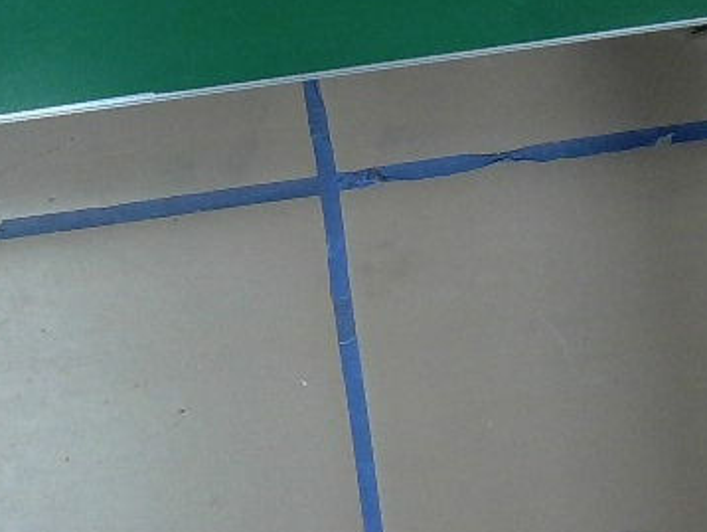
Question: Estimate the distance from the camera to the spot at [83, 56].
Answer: around 400 millimetres

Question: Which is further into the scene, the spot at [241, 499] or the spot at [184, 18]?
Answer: the spot at [241, 499]

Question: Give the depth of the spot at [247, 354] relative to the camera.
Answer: around 492 millimetres

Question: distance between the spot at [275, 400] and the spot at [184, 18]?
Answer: around 208 millimetres

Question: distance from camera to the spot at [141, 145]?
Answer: around 476 millimetres

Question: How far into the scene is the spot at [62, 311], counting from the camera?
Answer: around 481 millimetres

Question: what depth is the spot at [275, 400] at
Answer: around 495 millimetres

